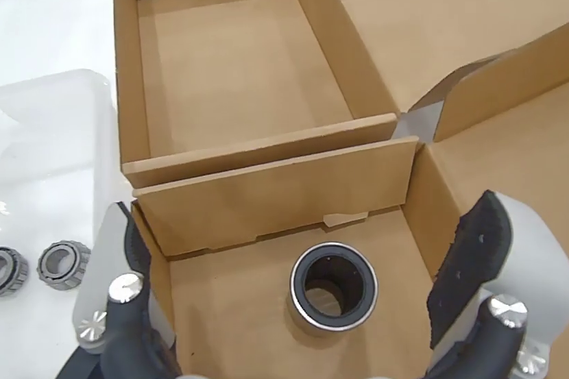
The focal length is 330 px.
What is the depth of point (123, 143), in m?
0.234
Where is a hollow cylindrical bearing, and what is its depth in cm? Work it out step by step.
Pixel: (62, 262)
Endpoints: (54, 288), (69, 241)
Size in the image = √((69 - 54)² + (288 - 241)²) = 49 px
Physical size ≈ 3.6 cm
Depth = focal length · physical size / size in the image = 330 · 3.6 / 49 = 24.2 cm
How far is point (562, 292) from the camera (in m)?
0.076
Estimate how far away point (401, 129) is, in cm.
25.0
